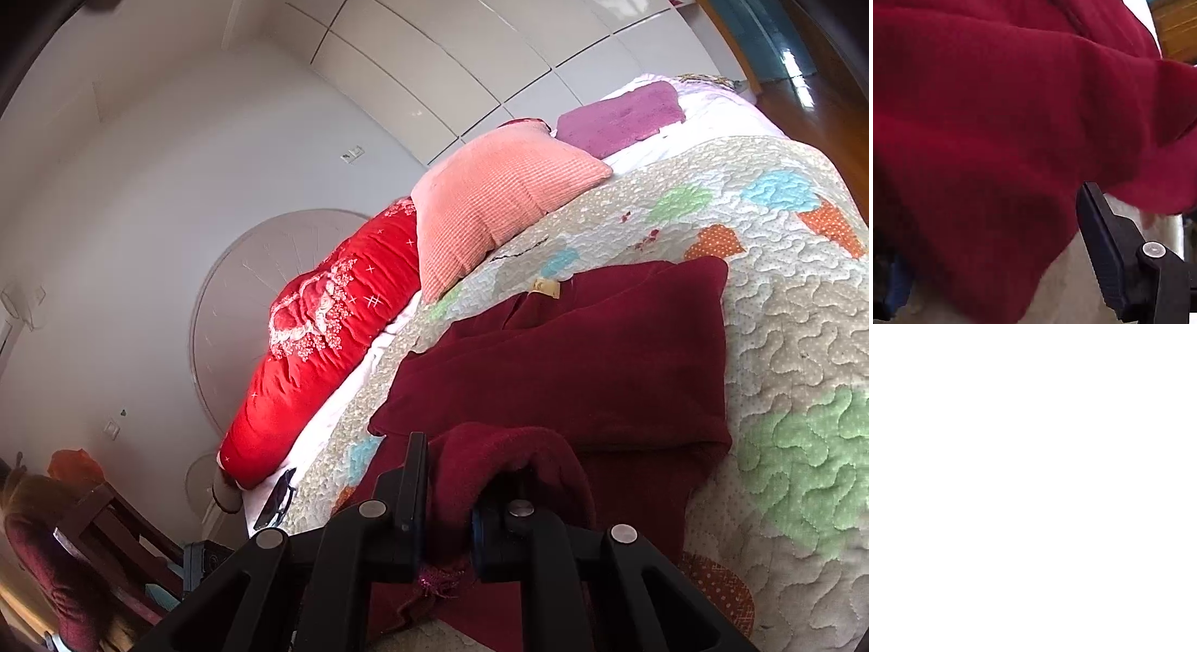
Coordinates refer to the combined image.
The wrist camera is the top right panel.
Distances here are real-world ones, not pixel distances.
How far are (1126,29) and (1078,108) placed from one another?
0.764 ft

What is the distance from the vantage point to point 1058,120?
163 mm

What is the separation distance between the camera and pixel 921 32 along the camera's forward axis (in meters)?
0.12

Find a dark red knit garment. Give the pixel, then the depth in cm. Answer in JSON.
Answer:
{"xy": [969, 45], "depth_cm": 12.8}

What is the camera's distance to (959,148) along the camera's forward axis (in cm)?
12.8

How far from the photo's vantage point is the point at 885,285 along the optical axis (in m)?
0.07

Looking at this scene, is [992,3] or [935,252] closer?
[935,252]

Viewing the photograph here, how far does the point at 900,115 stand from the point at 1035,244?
0.287 feet

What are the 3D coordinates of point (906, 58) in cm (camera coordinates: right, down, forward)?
(-5.1, -4.1, 11.4)

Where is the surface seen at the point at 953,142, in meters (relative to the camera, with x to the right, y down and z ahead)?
(-0.033, -0.008, 0.127)

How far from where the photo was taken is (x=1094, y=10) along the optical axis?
28.8cm

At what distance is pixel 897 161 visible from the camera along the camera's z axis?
0.10m

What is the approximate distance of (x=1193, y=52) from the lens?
2342mm

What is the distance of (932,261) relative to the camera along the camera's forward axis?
4.33 inches

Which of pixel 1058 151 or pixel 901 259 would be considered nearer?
pixel 901 259

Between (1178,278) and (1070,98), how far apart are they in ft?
0.38

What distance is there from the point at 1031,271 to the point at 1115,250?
75mm

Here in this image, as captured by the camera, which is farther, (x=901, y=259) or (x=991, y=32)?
(x=991, y=32)
